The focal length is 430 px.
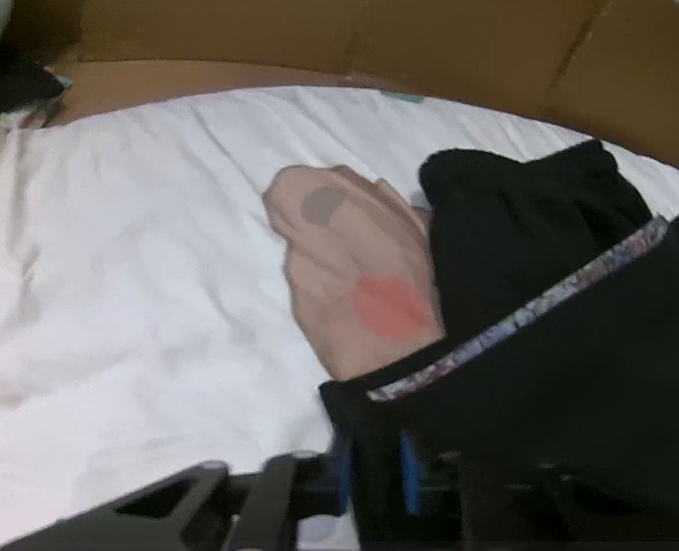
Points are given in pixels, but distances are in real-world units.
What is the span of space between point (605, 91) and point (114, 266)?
1.550 ft

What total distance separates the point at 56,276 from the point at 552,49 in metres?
0.453

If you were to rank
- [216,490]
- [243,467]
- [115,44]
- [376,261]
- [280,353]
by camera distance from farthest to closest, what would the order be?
[115,44] → [376,261] → [280,353] → [243,467] → [216,490]

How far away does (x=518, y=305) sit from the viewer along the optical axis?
0.665 ft

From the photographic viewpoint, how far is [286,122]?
0.280 metres

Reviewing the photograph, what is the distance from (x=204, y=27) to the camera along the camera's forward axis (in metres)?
0.364

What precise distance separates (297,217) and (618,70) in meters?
0.376

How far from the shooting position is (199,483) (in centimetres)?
8.0

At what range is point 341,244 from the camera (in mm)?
225

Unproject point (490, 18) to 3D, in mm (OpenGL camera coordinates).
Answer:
(136, 255, -334)

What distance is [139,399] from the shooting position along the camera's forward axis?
0.159 meters

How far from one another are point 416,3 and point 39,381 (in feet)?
1.345

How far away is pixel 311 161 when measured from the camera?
0.852 feet

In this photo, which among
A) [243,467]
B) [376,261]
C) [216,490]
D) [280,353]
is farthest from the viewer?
[376,261]

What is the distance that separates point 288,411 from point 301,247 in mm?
87

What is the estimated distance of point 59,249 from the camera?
19.2 centimetres

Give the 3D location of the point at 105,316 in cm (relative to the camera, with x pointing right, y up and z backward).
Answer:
(-11.1, -1.6, -17.7)

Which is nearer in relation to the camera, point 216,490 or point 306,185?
point 216,490

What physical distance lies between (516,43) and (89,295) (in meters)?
0.415

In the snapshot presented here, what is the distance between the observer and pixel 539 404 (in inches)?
6.67

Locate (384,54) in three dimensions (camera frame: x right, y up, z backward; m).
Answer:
(0.040, 0.225, -0.383)

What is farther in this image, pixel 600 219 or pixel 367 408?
pixel 600 219
